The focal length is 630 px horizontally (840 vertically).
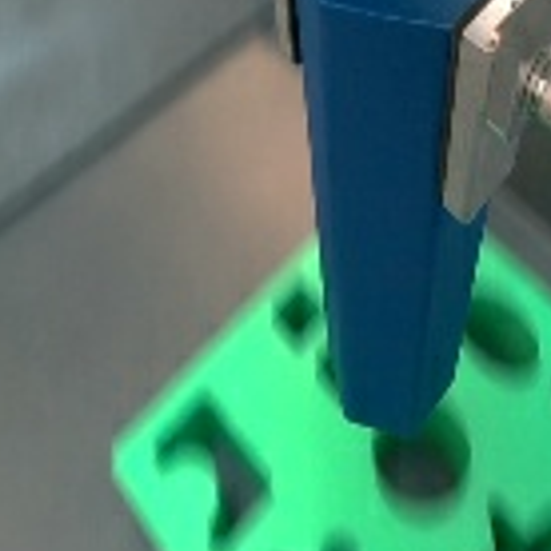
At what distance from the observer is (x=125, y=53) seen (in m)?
0.54

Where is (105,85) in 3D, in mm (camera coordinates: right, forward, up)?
(-140, 537, 120)

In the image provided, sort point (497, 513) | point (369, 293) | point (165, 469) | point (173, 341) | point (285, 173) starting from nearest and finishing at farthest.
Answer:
point (369, 293) < point (497, 513) < point (165, 469) < point (173, 341) < point (285, 173)

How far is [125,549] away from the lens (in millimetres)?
382

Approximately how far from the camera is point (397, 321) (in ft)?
0.57

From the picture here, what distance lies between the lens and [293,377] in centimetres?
35.3

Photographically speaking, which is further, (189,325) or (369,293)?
(189,325)

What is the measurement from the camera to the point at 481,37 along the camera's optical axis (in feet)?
0.35

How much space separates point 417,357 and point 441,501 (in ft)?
0.66

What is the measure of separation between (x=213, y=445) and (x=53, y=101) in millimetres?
269

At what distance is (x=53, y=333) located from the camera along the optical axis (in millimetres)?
457

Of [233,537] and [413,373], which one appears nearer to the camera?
[413,373]

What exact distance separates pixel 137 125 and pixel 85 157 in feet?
0.15

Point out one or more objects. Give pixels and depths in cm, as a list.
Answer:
- prism [397,157]: 13.5 cm

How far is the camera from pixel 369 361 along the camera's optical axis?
194 millimetres

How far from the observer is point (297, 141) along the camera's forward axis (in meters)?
0.52

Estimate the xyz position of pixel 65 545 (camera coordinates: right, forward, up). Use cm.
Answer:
(-12.0, 38.8, -11.7)

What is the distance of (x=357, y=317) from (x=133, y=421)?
27.1 cm
